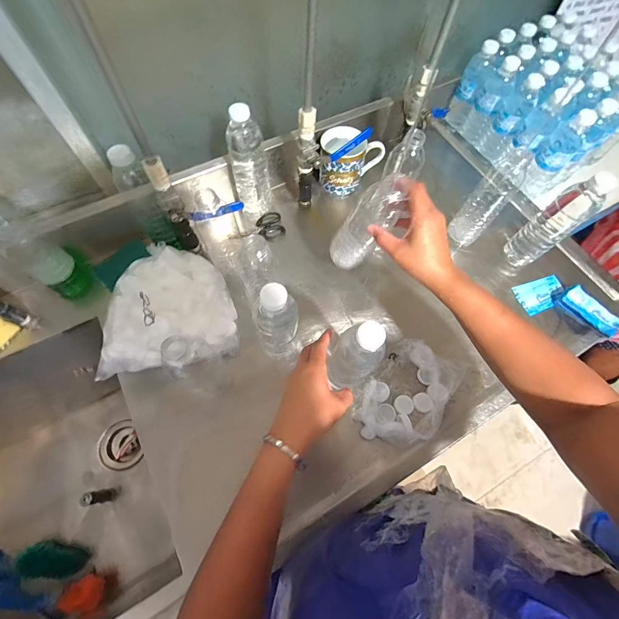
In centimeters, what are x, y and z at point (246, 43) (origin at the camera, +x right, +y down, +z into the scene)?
(-11.2, -47.0, 56.3)

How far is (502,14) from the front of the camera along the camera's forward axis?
2.182ft

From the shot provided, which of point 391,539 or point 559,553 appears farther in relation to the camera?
point 391,539

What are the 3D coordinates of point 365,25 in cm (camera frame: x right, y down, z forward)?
(11.1, -56.5, 63.4)

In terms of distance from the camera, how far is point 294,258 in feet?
2.084

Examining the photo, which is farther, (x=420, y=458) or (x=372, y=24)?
(x=372, y=24)

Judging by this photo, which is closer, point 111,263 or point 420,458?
point 420,458

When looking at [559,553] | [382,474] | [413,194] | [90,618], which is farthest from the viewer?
[90,618]

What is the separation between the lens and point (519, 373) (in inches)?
14.37

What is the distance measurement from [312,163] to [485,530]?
1.798ft

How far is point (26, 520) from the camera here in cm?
82.7

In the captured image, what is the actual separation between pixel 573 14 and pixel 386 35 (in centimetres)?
45.6

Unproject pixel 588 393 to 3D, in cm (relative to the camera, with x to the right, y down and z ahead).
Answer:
(29.1, 8.8, 33.3)

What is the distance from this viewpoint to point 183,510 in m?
0.466

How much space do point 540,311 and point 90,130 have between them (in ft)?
2.799

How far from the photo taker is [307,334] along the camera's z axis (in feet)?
1.853

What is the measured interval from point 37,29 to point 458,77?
0.779m

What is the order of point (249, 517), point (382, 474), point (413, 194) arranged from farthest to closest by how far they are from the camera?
point (382, 474), point (413, 194), point (249, 517)

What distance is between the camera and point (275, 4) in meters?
0.546

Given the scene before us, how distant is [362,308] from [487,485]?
121.8cm

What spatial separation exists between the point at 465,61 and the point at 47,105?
0.806 meters

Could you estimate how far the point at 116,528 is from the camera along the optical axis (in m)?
0.822

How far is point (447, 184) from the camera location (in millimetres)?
852
